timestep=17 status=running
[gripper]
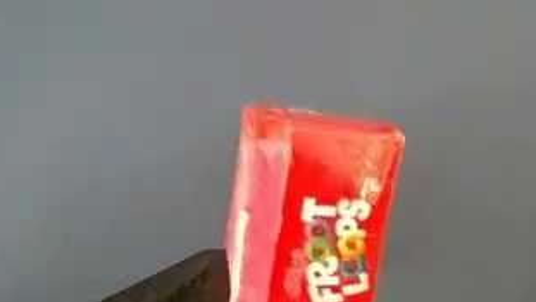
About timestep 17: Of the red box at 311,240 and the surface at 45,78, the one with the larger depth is the surface at 45,78.
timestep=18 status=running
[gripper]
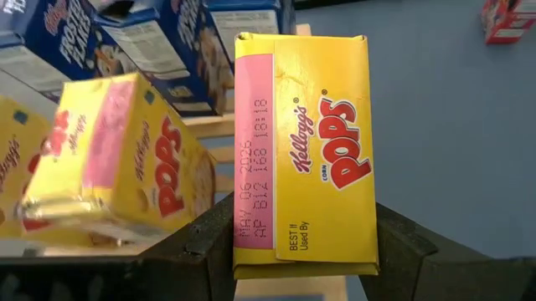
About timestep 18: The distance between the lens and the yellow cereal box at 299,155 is 71 mm.
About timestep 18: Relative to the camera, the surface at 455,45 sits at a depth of 449 mm.
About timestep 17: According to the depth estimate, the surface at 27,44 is 266 mm from the camera.
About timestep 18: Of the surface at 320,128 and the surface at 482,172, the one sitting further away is the surface at 482,172.
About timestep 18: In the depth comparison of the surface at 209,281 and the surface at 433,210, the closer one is the surface at 209,281.
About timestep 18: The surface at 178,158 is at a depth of 172 mm.
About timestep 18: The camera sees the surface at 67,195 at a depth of 108 mm.
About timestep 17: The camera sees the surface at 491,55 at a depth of 267 mm.
